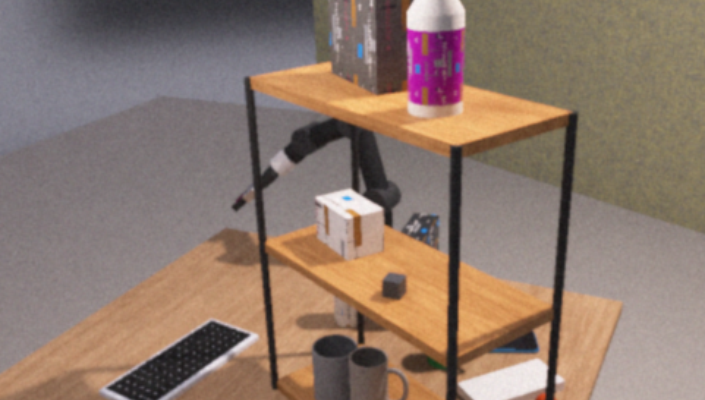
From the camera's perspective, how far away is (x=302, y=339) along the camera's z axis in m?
1.60

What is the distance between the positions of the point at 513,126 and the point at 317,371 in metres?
0.61

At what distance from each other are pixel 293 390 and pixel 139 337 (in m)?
0.41

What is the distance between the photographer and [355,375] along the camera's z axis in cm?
128.4

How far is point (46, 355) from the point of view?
1.57 meters

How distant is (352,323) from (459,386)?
30.7cm

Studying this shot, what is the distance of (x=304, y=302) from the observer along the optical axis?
174.1 cm

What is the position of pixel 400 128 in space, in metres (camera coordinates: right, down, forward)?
(0.059, -0.087, 0.950)

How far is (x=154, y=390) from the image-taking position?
1.42m

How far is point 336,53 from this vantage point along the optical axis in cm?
120.1

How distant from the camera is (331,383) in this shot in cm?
133.3

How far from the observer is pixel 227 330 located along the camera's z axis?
1.61 metres

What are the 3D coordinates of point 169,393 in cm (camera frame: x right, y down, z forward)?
(-33.4, 35.3, 141.7)
